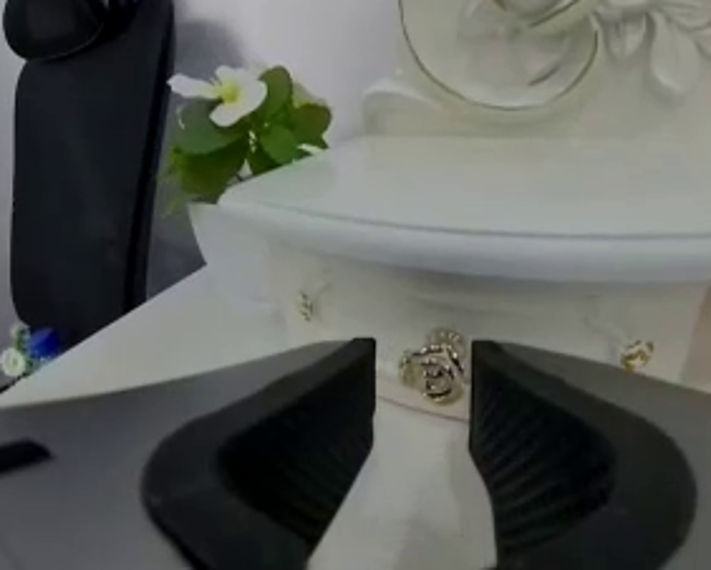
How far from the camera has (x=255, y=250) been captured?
0.720ft

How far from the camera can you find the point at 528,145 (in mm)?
180

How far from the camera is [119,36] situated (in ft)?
1.100

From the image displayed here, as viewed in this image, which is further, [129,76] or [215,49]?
[215,49]

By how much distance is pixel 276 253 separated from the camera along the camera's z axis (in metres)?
0.153

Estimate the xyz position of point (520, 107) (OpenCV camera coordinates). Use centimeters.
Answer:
(9.1, -9.5, 17.9)

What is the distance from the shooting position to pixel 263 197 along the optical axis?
0.146 m

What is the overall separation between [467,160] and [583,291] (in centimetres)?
9.2

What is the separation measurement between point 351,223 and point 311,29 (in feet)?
0.936

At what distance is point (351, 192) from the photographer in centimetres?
14.2

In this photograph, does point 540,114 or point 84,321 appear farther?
point 84,321

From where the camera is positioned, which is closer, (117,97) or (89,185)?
(117,97)

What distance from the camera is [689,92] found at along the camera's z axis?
13.3 cm

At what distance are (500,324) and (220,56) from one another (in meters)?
0.415

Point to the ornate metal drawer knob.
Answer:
[437,359]

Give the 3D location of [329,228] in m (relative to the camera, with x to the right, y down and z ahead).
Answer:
(-0.009, -0.017, 0.120)

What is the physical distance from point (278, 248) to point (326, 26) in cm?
25.7

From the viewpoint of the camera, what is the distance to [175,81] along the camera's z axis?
0.171 metres
